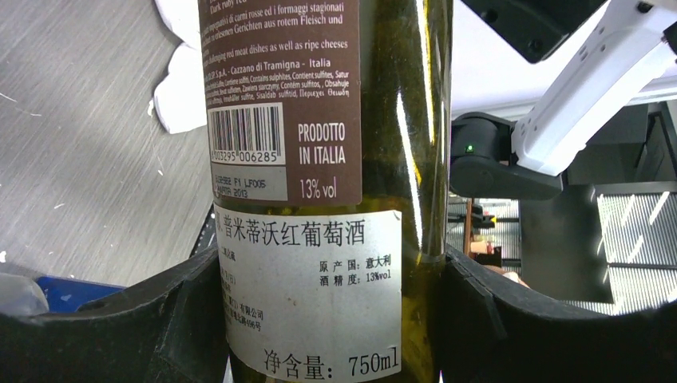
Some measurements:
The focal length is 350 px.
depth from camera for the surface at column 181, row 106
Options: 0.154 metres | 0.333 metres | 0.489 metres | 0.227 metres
0.489 metres
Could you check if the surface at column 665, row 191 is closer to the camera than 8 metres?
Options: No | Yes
Yes
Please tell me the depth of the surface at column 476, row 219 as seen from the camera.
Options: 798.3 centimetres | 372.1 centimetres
372.1 centimetres
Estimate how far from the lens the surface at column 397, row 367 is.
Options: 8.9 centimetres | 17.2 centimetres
8.9 centimetres
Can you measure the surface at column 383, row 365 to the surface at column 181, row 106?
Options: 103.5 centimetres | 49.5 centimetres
49.5 centimetres
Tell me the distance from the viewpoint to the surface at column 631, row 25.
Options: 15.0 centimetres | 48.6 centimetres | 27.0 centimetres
27.0 centimetres
